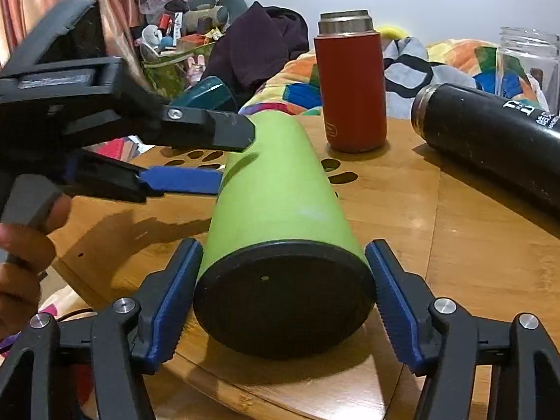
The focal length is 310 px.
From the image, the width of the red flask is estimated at 57 millimeters.
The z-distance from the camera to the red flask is 234 millimeters.
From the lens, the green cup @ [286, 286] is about 90 millimeters away.
